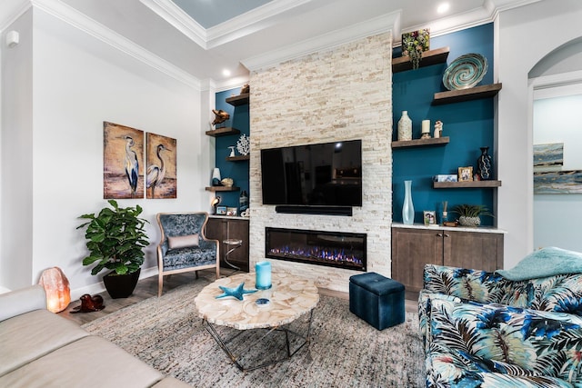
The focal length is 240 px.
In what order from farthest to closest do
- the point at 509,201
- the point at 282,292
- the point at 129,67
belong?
1. the point at 129,67
2. the point at 509,201
3. the point at 282,292

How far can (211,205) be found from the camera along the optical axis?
15.3ft

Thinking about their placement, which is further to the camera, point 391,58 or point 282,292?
point 391,58

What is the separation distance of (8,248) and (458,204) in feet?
18.1

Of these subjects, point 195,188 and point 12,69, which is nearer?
point 12,69

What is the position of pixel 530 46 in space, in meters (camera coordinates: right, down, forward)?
(2.64, -1.62, 2.63)

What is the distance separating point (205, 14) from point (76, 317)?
384 centimetres

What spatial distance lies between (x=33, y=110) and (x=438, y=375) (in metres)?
4.08

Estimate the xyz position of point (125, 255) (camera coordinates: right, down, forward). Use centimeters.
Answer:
(-203, 76, 295)

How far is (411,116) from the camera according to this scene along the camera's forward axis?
10.5 feet

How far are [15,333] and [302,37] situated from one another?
3966 millimetres

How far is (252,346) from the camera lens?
1.96m

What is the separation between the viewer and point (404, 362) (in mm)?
1760

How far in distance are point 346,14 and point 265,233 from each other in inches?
123

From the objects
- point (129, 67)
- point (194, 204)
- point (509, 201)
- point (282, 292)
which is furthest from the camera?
point (194, 204)

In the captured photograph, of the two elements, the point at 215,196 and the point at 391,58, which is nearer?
the point at 391,58

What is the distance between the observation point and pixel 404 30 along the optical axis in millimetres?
3205

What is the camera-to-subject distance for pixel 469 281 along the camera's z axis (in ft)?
5.66

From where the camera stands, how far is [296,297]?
189cm

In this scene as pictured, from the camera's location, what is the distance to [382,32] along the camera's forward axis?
9.93ft

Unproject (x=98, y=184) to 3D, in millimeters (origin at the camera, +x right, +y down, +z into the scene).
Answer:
(-2524, -119, 3141)

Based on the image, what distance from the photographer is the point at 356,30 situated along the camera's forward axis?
10.3ft

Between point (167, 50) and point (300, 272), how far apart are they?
12.8ft
